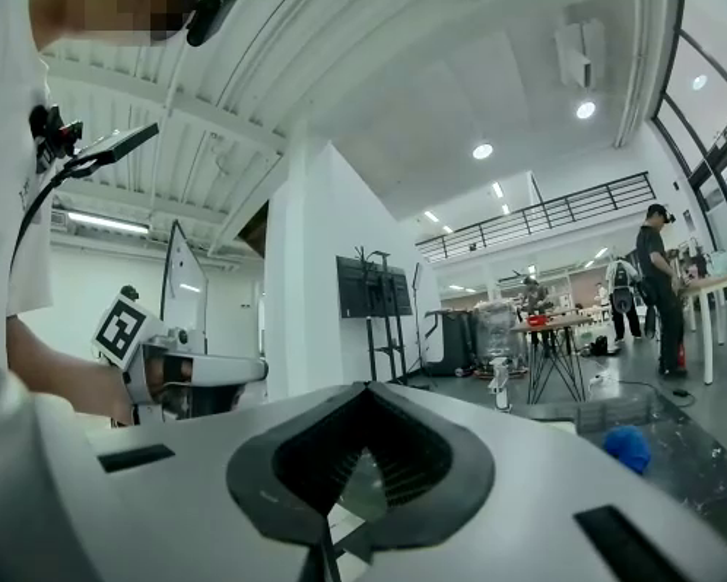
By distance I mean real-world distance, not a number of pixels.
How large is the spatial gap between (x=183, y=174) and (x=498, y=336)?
14.161ft

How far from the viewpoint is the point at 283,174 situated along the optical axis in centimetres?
182.5

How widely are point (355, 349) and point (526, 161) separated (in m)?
7.012

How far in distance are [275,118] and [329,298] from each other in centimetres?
159.4

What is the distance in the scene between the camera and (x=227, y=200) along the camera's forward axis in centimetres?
247.4

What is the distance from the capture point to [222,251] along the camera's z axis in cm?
348.5

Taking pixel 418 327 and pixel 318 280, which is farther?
pixel 418 327

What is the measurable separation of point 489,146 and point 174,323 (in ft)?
21.262

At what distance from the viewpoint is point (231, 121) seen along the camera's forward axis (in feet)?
4.343

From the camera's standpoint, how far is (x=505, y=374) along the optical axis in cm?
60.3

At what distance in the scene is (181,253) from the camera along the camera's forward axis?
0.993m

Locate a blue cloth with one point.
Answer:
(625, 449)

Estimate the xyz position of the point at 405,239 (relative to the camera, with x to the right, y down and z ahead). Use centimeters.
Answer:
(79.5, -97.2, 408.7)

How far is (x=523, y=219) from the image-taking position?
528.8cm

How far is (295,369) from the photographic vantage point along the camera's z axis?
44.27 inches

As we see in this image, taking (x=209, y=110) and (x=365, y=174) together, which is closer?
(x=209, y=110)

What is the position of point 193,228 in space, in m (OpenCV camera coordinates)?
(-2.734, -0.975, 2.953)

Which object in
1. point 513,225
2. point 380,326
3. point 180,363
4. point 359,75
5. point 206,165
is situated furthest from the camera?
point 513,225
